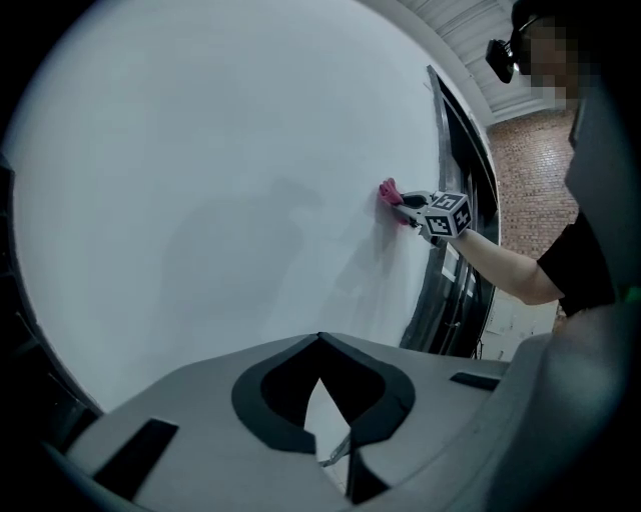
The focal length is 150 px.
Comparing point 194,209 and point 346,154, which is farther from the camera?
point 346,154

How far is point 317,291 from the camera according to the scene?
1.097 feet

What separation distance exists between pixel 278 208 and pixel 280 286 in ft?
0.520

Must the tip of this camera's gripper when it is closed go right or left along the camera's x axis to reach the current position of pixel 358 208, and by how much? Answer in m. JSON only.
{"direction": "right", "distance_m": 0.085}

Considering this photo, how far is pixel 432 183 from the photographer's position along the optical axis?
51.3 centimetres

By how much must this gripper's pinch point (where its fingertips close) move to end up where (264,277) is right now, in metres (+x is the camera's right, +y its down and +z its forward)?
(-0.119, -0.005, 0.178)

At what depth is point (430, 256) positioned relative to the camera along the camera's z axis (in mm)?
500

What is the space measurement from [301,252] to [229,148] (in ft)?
0.865

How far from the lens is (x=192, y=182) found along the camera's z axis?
0.726ft

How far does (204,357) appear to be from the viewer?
0.783 ft

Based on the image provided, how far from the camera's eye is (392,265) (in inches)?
16.69

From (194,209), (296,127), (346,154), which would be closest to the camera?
(194,209)

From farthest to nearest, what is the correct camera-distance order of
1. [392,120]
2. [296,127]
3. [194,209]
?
[392,120] → [296,127] → [194,209]

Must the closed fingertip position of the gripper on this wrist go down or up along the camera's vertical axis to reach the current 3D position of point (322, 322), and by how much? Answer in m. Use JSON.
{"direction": "down", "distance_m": 0.111}

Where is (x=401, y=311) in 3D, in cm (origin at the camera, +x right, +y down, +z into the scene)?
(26.6, 19.5, 45.5)

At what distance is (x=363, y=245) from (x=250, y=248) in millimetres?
262

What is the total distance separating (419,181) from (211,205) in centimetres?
63.4

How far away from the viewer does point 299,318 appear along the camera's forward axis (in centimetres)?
32.0

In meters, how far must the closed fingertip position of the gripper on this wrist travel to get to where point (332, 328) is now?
0.278

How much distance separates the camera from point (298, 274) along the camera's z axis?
0.315m

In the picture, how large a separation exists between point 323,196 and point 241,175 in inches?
6.89

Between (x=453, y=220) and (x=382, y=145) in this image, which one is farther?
(x=382, y=145)

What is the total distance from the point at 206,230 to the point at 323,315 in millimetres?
303

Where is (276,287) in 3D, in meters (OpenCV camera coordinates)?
(-0.090, 0.070, 0.298)

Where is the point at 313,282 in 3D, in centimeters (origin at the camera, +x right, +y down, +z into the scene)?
(-1.6, 6.4, 32.9)

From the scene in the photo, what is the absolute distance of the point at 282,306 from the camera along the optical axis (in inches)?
11.98

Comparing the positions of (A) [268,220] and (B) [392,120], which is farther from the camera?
(B) [392,120]
